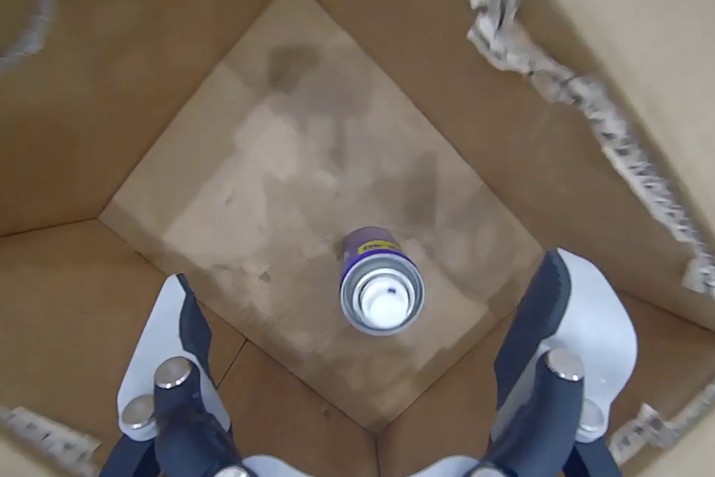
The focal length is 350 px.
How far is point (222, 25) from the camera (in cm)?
20.5
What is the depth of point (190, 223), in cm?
26.4
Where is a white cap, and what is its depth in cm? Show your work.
Location: (385, 299)
Endpoints: (380, 275), (388, 328)
Size in pixels = sqrt((388 - 380)^2 + (328 - 275)^2) = 54 px
Real size ≈ 2.6 cm
Depth = focal length * real size / size in pixels = 350 * 2.6 / 54 = 16.9 cm
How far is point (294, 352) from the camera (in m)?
0.291
